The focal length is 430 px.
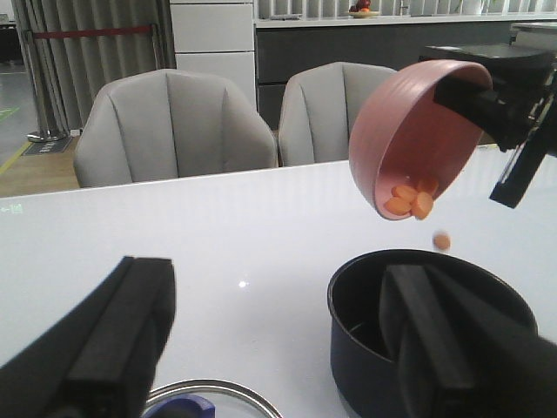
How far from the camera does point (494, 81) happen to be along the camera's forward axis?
0.334 meters

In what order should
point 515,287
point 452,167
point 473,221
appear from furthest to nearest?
point 473,221
point 515,287
point 452,167

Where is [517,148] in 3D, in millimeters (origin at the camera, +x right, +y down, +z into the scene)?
(192, -33, 347)

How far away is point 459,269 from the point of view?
0.429 m

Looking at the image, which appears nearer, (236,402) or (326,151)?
(236,402)

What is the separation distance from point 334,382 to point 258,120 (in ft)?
2.677

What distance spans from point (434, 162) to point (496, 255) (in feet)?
0.983

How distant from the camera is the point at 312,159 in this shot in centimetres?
122.2

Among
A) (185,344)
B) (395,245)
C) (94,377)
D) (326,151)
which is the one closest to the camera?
(94,377)

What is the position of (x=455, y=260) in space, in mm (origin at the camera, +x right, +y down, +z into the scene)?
(178, 72, 432)

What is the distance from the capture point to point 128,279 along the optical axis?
9.3 cm

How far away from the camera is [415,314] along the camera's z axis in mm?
89

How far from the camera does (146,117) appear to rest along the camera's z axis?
3.642ft

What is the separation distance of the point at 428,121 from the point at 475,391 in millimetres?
328

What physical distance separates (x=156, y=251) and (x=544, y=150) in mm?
502

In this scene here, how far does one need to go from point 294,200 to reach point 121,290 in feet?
2.266

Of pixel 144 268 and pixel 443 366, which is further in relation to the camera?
pixel 144 268

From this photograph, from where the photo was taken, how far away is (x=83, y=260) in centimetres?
60.6

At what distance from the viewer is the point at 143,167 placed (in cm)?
111.4

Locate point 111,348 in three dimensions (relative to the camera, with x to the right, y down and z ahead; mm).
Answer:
(-28, 27, 73)

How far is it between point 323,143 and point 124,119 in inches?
21.36

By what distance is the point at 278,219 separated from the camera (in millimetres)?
714

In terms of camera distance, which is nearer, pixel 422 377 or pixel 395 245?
pixel 422 377
